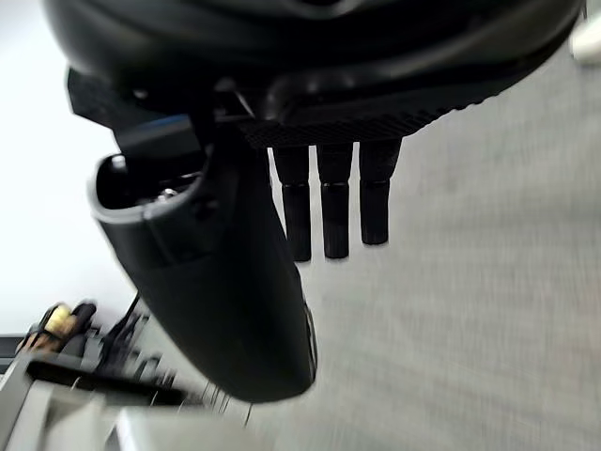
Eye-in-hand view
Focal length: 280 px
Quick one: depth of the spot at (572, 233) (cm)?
About 51.4 cm.
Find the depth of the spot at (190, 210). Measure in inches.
Depth: 2.0 in.
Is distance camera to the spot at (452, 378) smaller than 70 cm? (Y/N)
Y
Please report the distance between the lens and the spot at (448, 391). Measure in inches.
21.1 in.
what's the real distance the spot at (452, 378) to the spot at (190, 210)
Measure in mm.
Somewhere around 644 mm.
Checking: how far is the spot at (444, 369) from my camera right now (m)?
Maybe 0.558 m.
